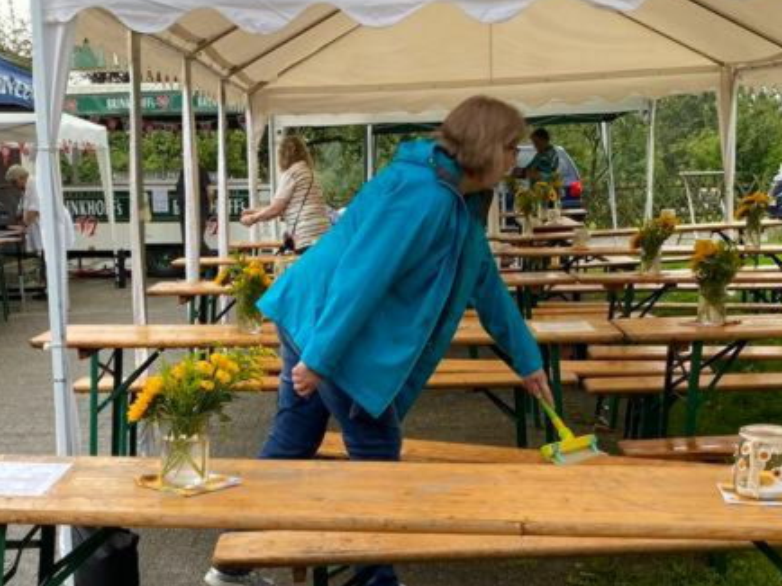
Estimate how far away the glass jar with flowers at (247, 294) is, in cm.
655.1
